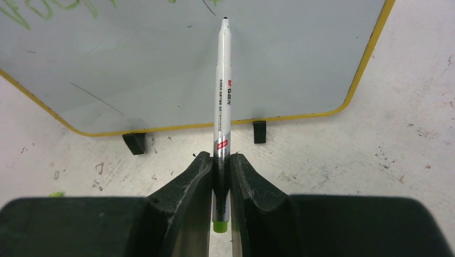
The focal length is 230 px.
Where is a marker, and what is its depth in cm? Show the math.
Position in the image: (221, 126)
Edges: (220, 232), (224, 18)
Size in the image = √((224 − 220)² + (232 − 18)²) = 214 px
Physical size ≈ 12.5 cm
Depth = focal length × physical size / size in the image = 230 × 12.5 / 214 = 13.4 cm
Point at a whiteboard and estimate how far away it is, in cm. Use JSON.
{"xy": [109, 60], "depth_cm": 18.1}
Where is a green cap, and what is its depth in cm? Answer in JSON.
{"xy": [220, 225], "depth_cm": 12.0}
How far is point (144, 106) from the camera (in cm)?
23.0
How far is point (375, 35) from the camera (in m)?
0.164
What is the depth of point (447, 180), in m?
0.234
